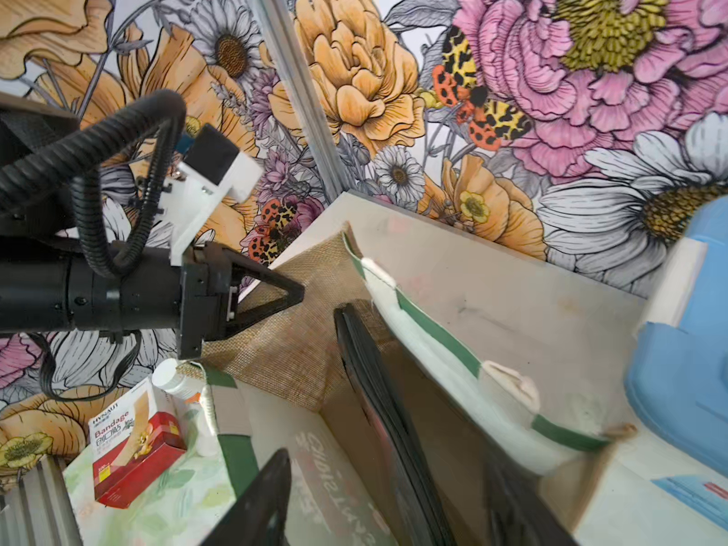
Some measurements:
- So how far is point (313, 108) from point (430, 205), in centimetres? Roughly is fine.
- 29 centimetres
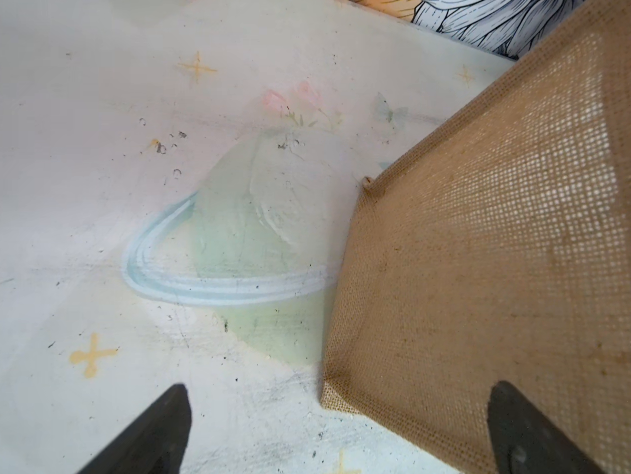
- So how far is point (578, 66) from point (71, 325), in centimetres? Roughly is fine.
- 30 centimetres
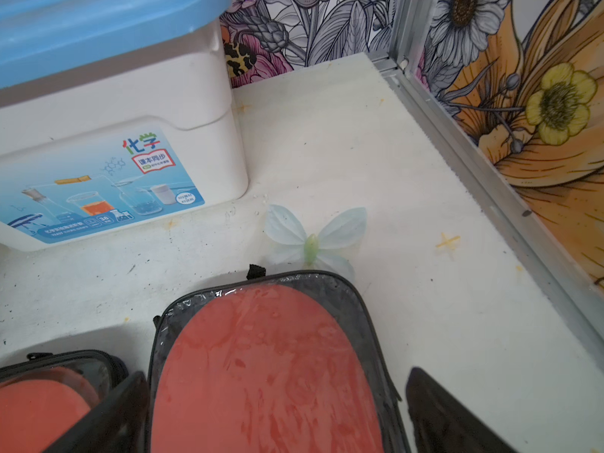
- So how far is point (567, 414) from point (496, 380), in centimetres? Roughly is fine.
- 4 centimetres
